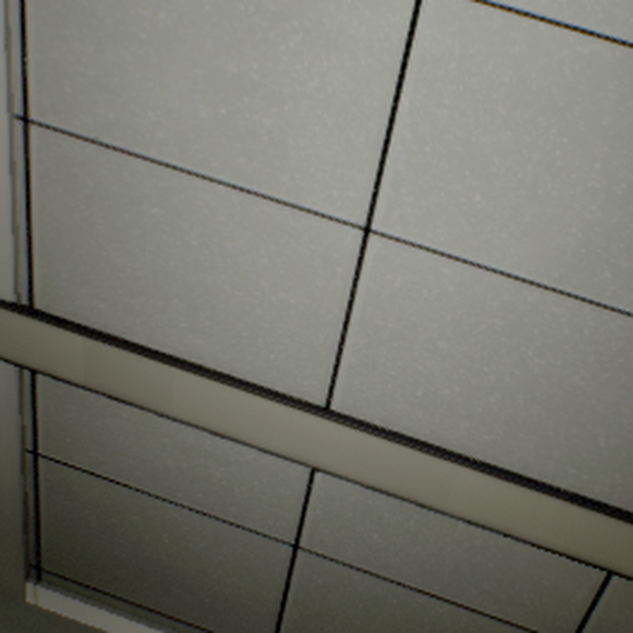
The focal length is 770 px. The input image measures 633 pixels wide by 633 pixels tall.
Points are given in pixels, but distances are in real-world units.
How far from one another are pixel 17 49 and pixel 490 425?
133 cm

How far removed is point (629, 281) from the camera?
1539mm

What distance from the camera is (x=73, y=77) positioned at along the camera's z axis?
1779 millimetres

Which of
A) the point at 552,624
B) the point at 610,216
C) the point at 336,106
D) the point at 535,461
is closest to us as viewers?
the point at 610,216

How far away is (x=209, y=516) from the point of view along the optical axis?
2.21 m

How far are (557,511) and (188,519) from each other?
1.07 m

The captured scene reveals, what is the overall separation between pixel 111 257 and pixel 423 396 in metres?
0.82

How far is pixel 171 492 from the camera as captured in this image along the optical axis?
7.27ft

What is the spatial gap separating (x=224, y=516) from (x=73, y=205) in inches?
36.4

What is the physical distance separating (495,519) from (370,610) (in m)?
0.56

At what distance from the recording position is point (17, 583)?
8.47 ft

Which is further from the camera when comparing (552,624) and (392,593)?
(392,593)

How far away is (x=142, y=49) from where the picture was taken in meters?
1.70

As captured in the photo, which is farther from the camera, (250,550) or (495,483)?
(250,550)

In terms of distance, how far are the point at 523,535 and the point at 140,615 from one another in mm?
1348

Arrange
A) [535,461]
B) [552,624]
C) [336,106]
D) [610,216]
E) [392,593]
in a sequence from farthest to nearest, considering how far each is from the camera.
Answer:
[392,593]
[552,624]
[535,461]
[336,106]
[610,216]

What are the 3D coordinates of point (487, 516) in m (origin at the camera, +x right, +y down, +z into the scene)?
(0.43, 0.50, 1.84)

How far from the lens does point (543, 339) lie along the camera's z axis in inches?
65.1

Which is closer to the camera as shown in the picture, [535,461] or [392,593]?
[535,461]

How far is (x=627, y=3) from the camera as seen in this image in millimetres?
1353

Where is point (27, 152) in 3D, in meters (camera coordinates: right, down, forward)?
(-0.65, -0.36, 1.90)

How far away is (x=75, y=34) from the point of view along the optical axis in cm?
174

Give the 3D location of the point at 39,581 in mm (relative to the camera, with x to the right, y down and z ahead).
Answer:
(-901, 888, 2578)
